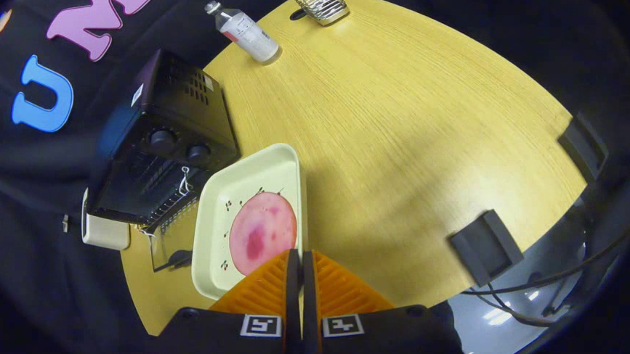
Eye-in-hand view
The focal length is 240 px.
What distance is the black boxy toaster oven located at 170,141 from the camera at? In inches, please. Around 11 inches.
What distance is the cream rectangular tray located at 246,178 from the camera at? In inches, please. Around 10 inches.
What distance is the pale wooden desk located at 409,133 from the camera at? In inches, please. Around 10 inches.
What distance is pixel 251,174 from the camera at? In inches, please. Around 9 inches.
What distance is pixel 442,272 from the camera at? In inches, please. Around 8 inches.
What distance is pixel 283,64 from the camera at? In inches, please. Around 16 inches.
